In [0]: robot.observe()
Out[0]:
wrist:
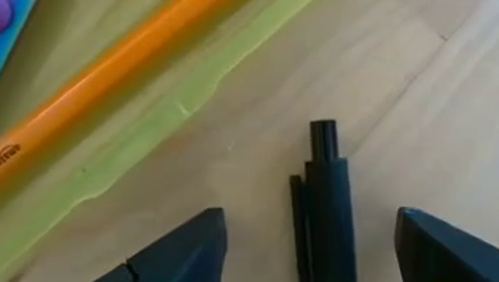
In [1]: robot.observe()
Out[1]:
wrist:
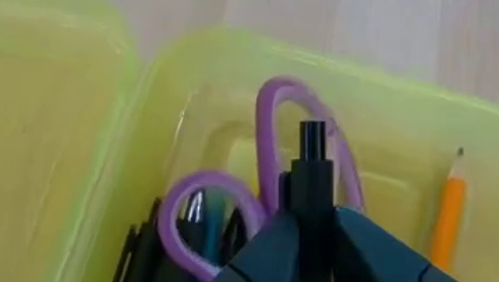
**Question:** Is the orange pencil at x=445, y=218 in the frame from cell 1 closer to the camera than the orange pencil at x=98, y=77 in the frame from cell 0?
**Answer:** No

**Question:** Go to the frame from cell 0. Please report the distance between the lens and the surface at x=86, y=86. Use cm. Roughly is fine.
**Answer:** 9 cm

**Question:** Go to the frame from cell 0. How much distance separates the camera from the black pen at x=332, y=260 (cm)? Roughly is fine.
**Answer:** 9 cm

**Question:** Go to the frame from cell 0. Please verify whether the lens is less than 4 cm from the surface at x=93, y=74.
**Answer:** No

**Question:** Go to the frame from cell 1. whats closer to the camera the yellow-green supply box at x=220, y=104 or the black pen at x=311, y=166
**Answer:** The black pen

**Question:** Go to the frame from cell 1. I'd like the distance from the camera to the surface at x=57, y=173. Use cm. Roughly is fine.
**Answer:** 18 cm

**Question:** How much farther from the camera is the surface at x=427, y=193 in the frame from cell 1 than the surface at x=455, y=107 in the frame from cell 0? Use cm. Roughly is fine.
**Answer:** 8 cm

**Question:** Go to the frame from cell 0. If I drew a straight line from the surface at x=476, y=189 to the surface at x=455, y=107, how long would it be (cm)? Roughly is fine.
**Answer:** 2 cm

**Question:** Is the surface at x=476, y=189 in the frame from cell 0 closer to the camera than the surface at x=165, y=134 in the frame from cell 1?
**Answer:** Yes

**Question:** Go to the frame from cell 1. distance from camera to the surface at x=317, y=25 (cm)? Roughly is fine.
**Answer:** 20 cm

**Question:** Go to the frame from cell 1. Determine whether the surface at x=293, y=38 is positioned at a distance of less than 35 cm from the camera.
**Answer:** Yes

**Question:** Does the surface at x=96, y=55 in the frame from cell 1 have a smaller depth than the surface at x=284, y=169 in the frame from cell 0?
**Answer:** No

